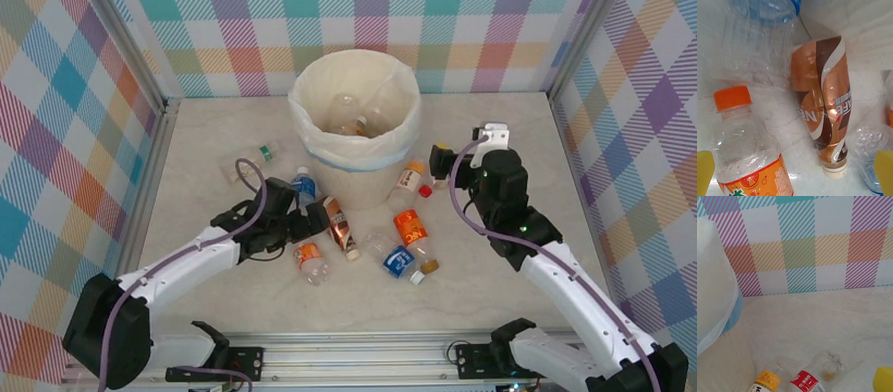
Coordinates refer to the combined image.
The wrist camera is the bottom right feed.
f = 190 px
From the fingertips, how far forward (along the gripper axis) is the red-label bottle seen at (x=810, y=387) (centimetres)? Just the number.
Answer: 15
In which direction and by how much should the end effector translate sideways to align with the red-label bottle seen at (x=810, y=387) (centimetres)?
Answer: right 5
